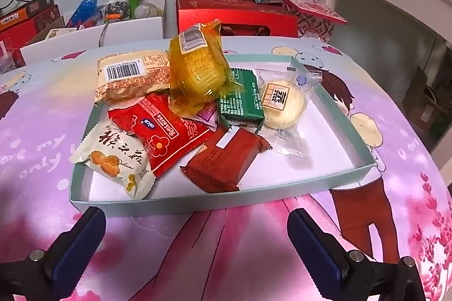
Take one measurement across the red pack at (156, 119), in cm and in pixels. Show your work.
Actual span: about 6.6 cm
Edges: (141, 100), (184, 154)
Span in pixels = sqrt((184 - 141)^2 + (154 - 100)^2) = 69 px
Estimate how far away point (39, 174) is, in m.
0.205
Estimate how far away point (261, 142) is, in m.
0.201
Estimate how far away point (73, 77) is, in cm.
34.2
